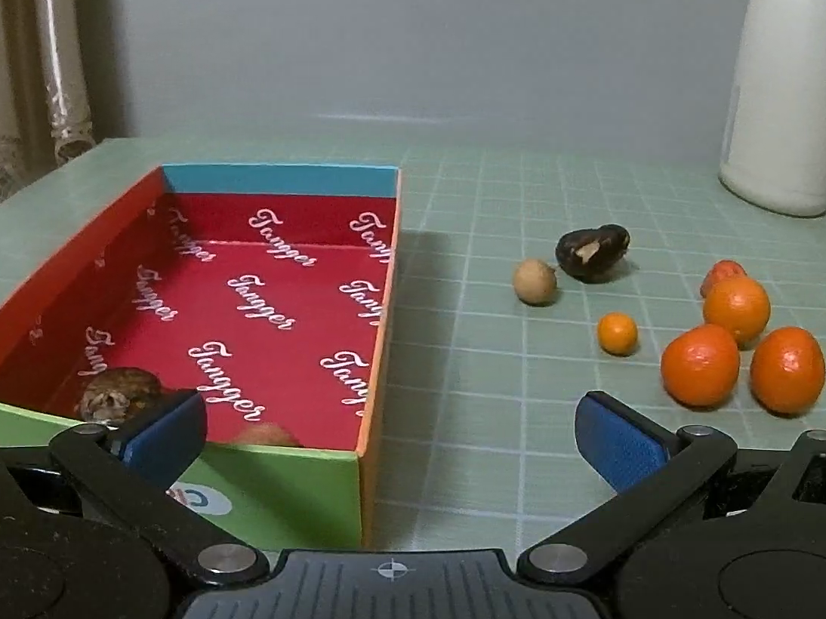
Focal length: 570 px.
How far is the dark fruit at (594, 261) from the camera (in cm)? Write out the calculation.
Physical size ≈ 3.1 cm
Endpoints: (589, 229), (598, 279)
Size in pixels = √((598 - 589)² + (279 - 229)²) = 51 px
Depth = focal length × physical size / size in pixels = 570 × 3.1 / 51 = 34.6 cm
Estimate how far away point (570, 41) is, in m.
0.54
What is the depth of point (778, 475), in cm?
7.0
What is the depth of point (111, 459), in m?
0.08
